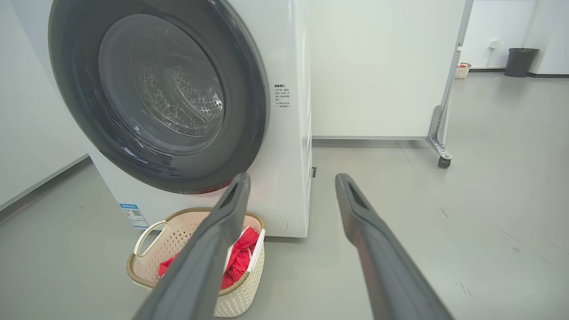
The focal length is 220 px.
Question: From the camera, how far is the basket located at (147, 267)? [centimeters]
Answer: Around 48.6 cm.

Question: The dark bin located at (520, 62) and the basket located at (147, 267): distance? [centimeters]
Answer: About 355.6 cm, straight-line.

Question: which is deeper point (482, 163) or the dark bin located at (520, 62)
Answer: That would be the dark bin located at (520, 62).

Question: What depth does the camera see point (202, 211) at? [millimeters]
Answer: Its depth is about 594 mm.

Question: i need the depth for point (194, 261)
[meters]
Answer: It's roughly 0.060 m from the lens.

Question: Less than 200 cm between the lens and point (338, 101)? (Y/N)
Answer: Y

